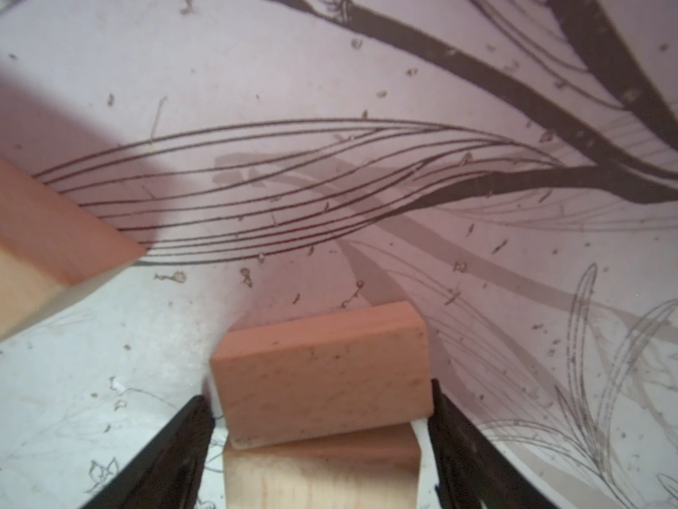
Prompt: Estimate how far the small tan block near column 320, row 374 lies from pixel column 260, row 91 in the physical scene. Answer in millimeters. Roughly is fine.
Response: 74 millimeters.

Prompt: How far off is the small tan block near column 320, row 374 from whoever took this picture? Answer in millimeters. Roughly is fine.
Response: 80 millimeters.

Prompt: Which is closest to the camera between pixel column 27, row 98 and pixel column 149, row 414?
Response: Pixel column 27, row 98.

Prompt: What's the depth of pixel column 103, row 96 in this frame? Answer in millimeters. Roughly is fine.
Response: 72 millimeters.

Prompt: Given pixel column 260, row 91 and pixel column 527, row 468, return the one farther from the camera.
Response: Pixel column 527, row 468.

Prompt: Guess how far pixel column 109, row 201 is from the lens. Answer in millimeters. Roughly is fine.
Response: 78 millimeters.

Prompt: Quick one: depth of pixel column 443, row 170? Answer in millimeters. Roughly is fine.
Response: 84 millimeters.

